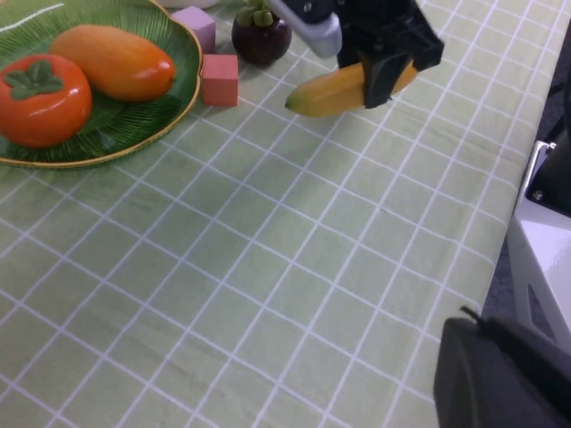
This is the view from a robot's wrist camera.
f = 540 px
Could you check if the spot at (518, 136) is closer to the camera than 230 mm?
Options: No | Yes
No
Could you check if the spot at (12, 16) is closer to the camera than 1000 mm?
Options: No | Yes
Yes
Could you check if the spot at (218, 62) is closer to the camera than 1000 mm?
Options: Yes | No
Yes
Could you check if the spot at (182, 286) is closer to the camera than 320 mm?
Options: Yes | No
No
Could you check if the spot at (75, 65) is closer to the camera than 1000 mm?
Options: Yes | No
Yes
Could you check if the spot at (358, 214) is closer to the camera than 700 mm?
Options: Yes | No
Yes
